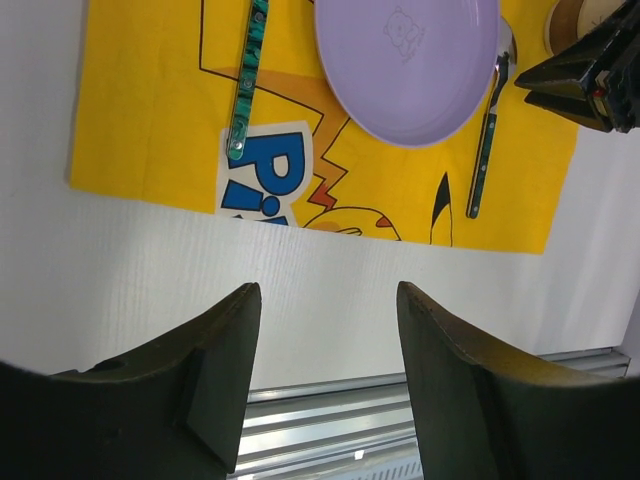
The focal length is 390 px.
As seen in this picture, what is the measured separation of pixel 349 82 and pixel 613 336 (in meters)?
0.71

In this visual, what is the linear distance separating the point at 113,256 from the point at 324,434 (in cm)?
28.7

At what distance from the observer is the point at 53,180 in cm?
25.3

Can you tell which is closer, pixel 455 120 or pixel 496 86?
pixel 455 120

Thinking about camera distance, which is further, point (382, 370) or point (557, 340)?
point (557, 340)

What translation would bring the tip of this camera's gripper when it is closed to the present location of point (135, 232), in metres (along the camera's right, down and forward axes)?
(-0.140, -0.025, 0.136)

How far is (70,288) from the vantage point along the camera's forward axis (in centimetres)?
27.4

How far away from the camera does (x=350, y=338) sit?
0.41 meters

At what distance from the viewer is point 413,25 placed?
350mm

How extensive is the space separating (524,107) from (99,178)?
441 millimetres

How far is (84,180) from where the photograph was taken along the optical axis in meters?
0.26

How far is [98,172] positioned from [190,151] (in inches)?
2.48

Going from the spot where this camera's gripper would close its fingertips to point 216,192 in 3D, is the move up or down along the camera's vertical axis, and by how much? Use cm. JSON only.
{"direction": "up", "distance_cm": 5.7}

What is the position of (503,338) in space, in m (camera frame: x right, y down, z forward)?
(0.249, 0.137, 0.542)

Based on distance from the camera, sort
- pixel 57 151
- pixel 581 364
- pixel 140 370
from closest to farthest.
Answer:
pixel 140 370 < pixel 57 151 < pixel 581 364

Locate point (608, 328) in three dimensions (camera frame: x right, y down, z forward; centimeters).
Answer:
(50.8, 15.7, 69.2)

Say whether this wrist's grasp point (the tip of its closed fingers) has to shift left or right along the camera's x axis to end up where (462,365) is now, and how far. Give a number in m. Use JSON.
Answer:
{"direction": "right", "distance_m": 0.025}

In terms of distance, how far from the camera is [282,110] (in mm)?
314

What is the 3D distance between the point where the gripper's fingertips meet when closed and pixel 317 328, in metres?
0.24

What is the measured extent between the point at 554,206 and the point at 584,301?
0.21 m

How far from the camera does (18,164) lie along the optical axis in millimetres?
243

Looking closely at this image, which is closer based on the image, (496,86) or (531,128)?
(496,86)

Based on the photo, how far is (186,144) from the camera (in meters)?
0.29

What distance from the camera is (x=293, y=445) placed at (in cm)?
40.4

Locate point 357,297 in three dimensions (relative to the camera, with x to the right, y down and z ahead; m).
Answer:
(0.033, 0.058, 0.400)

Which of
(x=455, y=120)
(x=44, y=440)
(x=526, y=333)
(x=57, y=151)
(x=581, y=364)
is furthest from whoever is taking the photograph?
(x=581, y=364)

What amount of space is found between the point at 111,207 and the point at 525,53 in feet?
1.46
